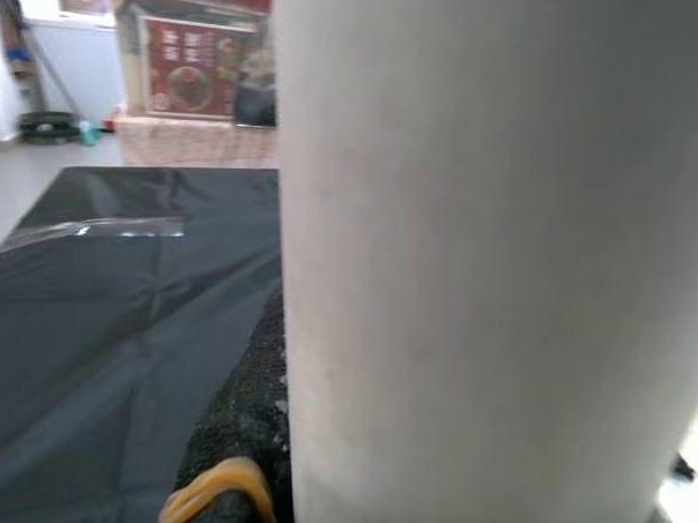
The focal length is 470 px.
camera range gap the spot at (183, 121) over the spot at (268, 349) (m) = 0.89
